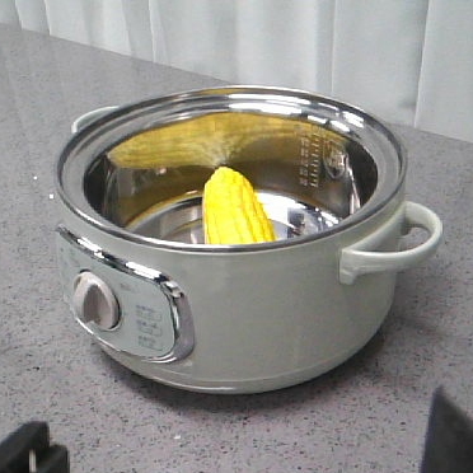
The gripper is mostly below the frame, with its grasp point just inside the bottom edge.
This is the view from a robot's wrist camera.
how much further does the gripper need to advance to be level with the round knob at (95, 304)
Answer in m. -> 0.264 meters
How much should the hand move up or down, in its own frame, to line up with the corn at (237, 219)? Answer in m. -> down by 0.036 meters
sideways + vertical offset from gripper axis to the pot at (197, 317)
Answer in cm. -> left by 2.3 centimeters / down by 7.2 centimeters
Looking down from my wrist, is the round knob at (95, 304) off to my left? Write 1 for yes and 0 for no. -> 1
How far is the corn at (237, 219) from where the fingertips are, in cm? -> 33.0 centimeters
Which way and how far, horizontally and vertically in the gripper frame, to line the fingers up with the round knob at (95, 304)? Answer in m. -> left by 0.088 meters / down by 0.074 meters
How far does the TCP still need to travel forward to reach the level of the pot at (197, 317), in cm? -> 23.9 centimeters
